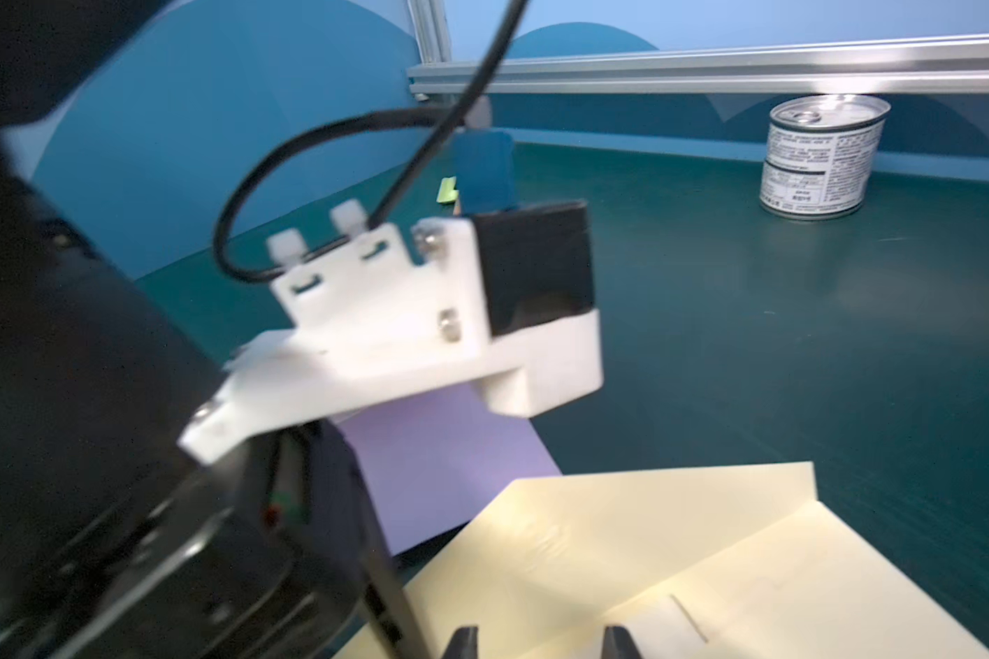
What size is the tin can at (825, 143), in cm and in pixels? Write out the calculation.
Real size ~ 10.0 cm
Edges: (816, 218), (832, 94)
Size in the image = sqrt((832 - 816)**2 + (218 - 94)**2) = 125 px
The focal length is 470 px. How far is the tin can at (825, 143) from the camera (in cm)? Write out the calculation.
Distance = focal length * real size / size in the image = 470 * 10.0 / 125 = 37.6 cm
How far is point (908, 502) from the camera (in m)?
0.187
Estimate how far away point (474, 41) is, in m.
0.645
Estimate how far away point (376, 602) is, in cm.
12.5
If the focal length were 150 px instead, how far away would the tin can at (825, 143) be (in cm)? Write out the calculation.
Distance = focal length * real size / size in the image = 150 * 10.0 / 125 = 12.0 cm
